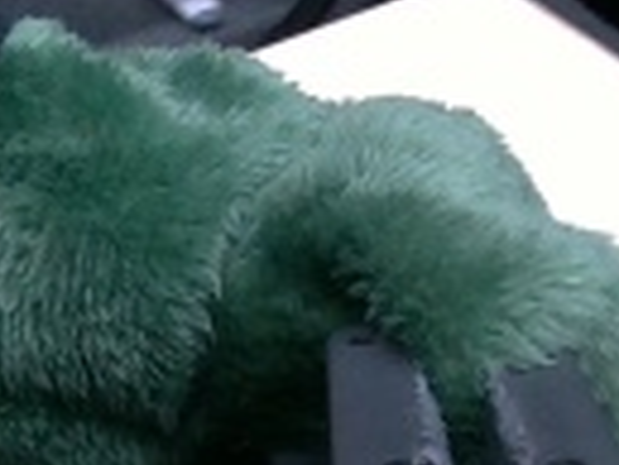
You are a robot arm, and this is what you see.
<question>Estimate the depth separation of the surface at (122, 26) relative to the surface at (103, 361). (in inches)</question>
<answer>70 in</answer>
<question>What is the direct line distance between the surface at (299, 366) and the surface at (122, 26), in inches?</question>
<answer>73 in</answer>
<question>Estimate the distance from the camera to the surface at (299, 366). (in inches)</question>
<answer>5 in</answer>
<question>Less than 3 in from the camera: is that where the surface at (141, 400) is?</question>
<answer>no</answer>
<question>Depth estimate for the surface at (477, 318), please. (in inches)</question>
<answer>4 in</answer>
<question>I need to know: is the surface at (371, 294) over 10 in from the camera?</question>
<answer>no</answer>
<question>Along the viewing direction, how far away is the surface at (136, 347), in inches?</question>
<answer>4 in</answer>
